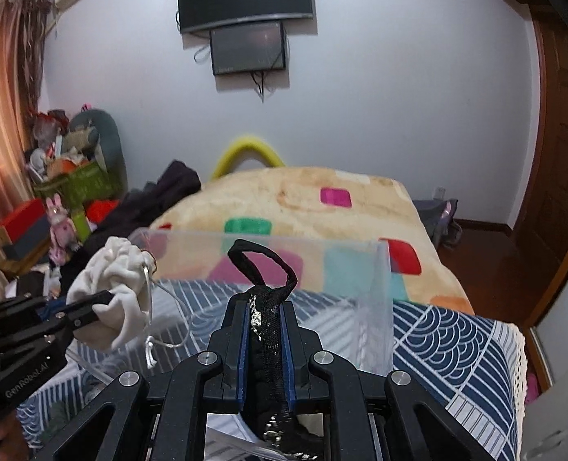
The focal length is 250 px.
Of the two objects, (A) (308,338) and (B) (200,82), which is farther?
(B) (200,82)

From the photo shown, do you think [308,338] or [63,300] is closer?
[308,338]

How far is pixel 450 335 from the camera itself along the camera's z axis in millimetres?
178

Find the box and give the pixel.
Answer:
[374,305]

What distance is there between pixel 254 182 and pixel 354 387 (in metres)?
0.68

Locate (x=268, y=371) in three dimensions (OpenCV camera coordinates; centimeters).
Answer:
(-0.6, 5.9, 9.4)

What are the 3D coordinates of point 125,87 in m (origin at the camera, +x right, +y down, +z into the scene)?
(-0.991, -0.961, 1.208)

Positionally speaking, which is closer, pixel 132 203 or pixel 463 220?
pixel 132 203

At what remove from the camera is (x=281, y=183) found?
2.375 feet

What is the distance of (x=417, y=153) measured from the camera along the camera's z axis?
1369mm

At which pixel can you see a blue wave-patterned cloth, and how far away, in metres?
[452,346], 0.169 metres

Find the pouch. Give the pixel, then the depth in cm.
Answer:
[117, 280], 15.1 cm

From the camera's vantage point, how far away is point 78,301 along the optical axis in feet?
0.40

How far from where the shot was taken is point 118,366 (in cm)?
18.0

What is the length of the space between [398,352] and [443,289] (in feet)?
1.03

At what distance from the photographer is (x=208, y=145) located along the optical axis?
1.44 meters

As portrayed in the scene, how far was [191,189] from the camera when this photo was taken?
76.3cm

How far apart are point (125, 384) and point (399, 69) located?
1.60 meters

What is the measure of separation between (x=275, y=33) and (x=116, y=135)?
1167mm

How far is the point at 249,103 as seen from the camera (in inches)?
51.05
